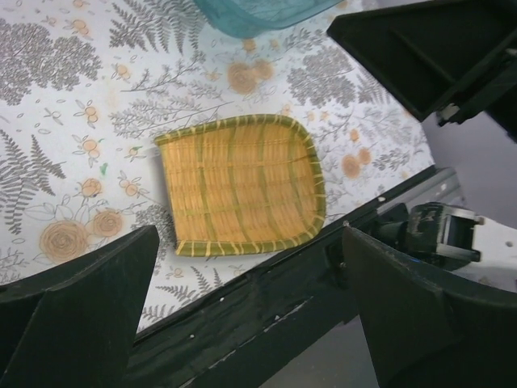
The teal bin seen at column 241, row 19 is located 29.6 centimeters from the end effector's fingertips.
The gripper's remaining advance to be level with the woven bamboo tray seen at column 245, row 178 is 19.1 centimeters.
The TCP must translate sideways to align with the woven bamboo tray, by 0.9 centimeters to the left.
